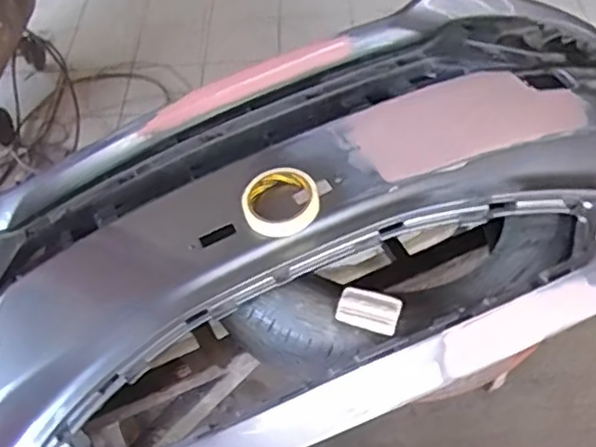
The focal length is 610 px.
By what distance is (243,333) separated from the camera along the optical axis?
2.678 ft

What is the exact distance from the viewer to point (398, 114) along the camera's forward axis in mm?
889

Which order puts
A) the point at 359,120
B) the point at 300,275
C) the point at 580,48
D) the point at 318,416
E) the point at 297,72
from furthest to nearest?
the point at 580,48
the point at 297,72
the point at 359,120
the point at 300,275
the point at 318,416

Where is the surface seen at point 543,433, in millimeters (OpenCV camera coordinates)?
(611, 531, 1578)

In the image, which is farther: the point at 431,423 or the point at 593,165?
the point at 431,423

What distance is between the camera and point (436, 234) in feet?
3.47

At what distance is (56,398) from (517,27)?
0.98 meters

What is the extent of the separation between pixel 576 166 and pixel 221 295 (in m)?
0.49

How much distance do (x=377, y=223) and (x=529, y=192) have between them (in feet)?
0.66

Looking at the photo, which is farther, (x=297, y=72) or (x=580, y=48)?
(x=580, y=48)

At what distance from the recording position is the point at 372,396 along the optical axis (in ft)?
2.37

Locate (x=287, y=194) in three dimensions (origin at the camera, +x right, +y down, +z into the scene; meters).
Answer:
(-0.016, -0.038, 0.851)

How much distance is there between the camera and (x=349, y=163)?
86.0cm

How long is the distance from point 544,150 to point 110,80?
7.304ft

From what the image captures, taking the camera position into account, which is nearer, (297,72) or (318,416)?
(318,416)

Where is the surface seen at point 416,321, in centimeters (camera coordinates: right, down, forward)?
(14.1, 12.0, 75.7)

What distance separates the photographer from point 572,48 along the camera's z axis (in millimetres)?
1219

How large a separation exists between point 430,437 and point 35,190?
113.2 centimetres

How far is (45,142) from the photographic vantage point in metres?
2.42

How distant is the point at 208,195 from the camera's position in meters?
0.89

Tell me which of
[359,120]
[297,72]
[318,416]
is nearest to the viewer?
[318,416]

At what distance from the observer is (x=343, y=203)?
0.81 m

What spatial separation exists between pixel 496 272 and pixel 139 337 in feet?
1.54
